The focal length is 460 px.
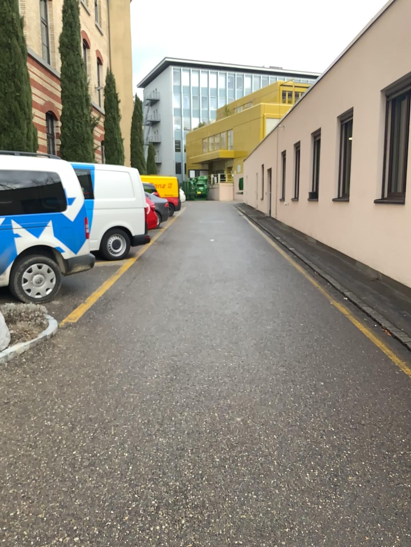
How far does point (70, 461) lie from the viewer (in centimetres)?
254

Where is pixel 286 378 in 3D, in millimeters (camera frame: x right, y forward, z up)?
(658, 3662, -888)

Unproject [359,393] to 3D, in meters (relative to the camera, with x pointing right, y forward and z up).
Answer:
(1.17, 3.46, -0.95)

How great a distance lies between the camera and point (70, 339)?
4.47m

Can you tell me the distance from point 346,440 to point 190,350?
5.78 ft

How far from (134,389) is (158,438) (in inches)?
27.9

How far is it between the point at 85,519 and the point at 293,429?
1.38 m

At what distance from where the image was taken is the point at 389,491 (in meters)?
2.36

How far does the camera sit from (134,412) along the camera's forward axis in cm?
309

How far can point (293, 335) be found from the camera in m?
4.59

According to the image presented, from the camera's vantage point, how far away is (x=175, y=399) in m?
3.29

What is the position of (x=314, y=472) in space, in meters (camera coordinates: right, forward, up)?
(0.60, 2.50, -1.12)

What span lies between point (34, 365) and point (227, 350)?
1678mm

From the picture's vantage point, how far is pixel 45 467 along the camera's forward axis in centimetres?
247

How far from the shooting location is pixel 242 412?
312cm

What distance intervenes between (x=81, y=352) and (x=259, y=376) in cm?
163

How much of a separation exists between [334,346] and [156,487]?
2522 millimetres

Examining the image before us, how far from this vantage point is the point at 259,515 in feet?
7.16
